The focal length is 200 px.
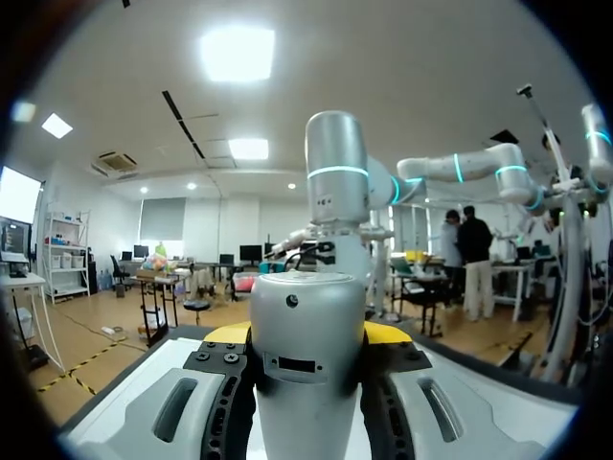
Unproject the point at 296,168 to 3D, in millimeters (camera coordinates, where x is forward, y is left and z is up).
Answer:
(3765, 288, 1334)

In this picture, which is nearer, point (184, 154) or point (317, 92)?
point (317, 92)

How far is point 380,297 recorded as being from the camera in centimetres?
208.0

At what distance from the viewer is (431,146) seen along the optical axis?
262.1cm

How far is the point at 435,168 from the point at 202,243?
4.995m

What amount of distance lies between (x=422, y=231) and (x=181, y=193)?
601.7cm

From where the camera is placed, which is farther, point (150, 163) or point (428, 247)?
point (428, 247)

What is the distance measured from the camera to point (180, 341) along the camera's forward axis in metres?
0.371

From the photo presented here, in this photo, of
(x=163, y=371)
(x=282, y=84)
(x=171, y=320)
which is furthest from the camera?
(x=171, y=320)

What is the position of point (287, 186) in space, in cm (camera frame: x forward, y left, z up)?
(446.2, 53.0, 114.5)

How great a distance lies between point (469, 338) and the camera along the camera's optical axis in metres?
1.545

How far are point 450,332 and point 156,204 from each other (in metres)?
6.579

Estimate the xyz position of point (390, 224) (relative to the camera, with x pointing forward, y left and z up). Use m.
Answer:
(4.973, -2.040, 0.322)

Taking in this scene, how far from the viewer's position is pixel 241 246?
4371 mm

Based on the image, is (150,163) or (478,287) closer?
(478,287)

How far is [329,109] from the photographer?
81.53 inches

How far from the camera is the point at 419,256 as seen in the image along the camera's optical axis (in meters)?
4.169

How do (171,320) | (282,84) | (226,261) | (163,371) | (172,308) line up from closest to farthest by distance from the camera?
(163,371) < (282,84) < (171,320) < (172,308) < (226,261)

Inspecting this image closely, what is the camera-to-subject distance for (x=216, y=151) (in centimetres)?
287.1

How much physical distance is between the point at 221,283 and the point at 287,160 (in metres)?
3.071

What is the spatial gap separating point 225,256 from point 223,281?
595mm

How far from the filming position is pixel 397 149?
287.7cm

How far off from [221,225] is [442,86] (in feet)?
16.460
